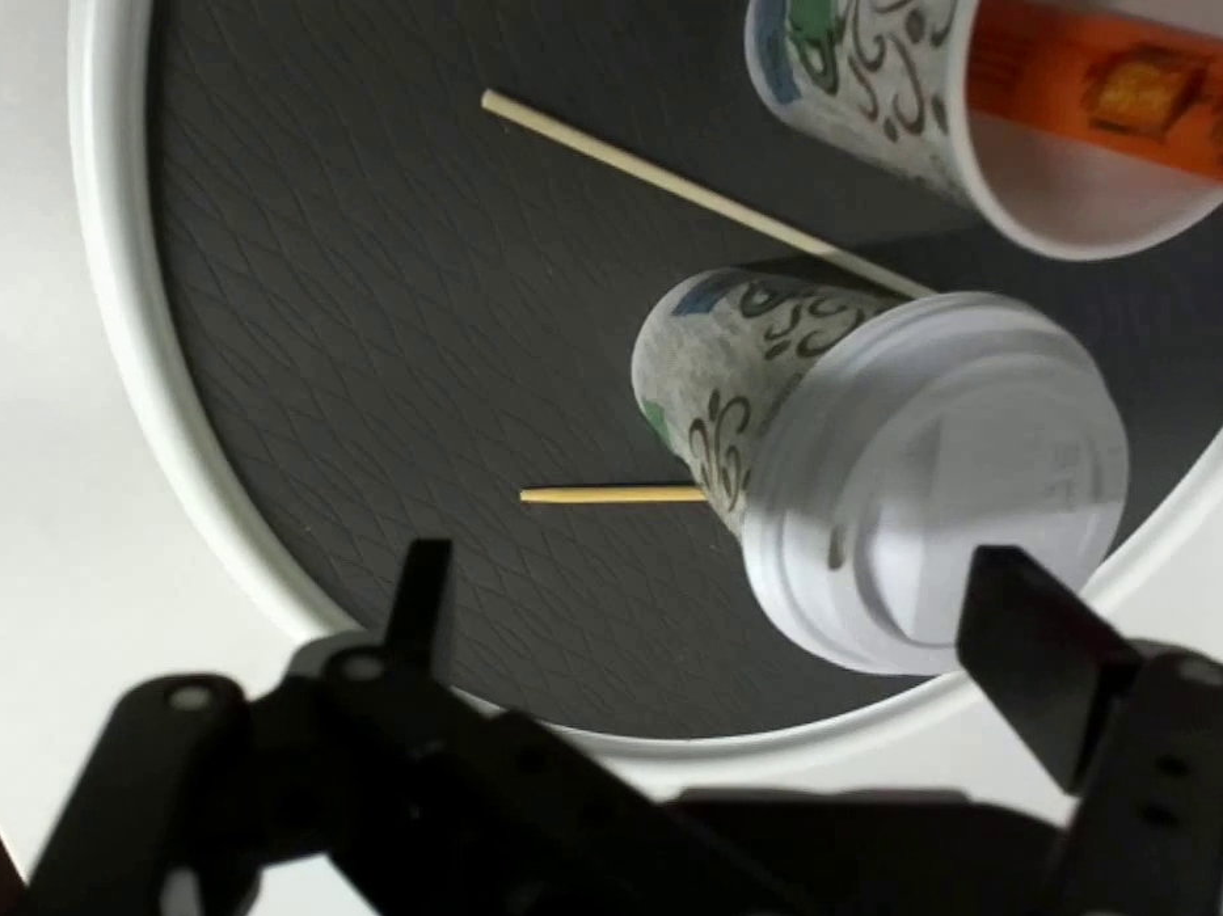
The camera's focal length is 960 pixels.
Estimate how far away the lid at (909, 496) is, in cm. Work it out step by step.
True span ≈ 8.4 cm
Opposite edges: (759, 599), (1096, 370)
Apparent span = √((1096 - 759)² + (599 - 370)²) = 407 px
Distance from the camera = focal length · true span / apparent span = 960 · 8.4 / 407 = 19.8 cm
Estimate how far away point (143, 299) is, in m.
0.26
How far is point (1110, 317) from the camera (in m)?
0.35
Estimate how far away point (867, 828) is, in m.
0.09
